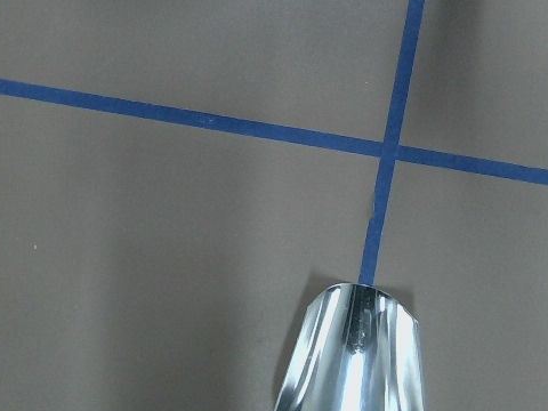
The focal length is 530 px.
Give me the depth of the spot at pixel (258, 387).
approx. 14.0 inches
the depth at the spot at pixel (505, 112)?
approx. 13.3 inches
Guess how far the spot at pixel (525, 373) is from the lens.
approx. 13.7 inches
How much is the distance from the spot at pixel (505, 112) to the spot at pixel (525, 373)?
approx. 6.8 inches
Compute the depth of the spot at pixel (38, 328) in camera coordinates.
approx. 14.1 inches
